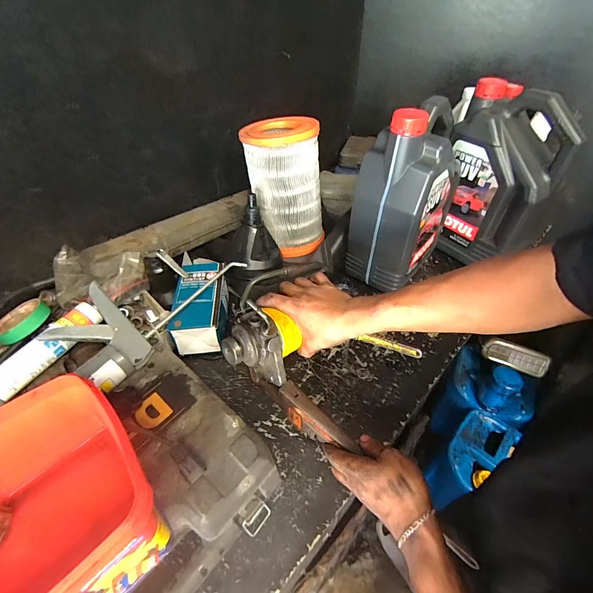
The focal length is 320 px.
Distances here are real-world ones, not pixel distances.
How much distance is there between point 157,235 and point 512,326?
2.125 ft

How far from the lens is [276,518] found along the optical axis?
1.388 ft

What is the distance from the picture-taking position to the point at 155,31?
0.58 metres

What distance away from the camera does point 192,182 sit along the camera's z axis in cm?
76.8

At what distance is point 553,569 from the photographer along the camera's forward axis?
0.744 feet

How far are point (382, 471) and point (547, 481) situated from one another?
0.15 m

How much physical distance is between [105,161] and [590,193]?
1271mm

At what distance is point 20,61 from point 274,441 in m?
0.69

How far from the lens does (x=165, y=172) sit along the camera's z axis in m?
0.71

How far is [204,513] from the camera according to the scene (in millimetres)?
348

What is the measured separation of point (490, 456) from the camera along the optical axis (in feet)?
3.21

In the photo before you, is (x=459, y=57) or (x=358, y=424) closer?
(x=358, y=424)

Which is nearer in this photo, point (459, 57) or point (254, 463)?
point (254, 463)

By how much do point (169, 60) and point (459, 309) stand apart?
673 millimetres

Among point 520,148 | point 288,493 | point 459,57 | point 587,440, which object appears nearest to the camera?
point 587,440

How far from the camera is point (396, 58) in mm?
941

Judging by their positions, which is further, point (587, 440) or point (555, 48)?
point (555, 48)

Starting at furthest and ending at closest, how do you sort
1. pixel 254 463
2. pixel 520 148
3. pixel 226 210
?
pixel 226 210 → pixel 520 148 → pixel 254 463

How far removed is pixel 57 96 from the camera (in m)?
0.54

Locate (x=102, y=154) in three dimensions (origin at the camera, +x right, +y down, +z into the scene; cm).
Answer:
(-37.4, -27.4, 62.0)

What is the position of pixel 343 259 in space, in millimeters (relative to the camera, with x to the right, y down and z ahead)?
(103, -80, 704)

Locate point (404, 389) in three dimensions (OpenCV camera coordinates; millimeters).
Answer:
(185, 158, 550)

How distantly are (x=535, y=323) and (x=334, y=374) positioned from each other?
0.31 meters
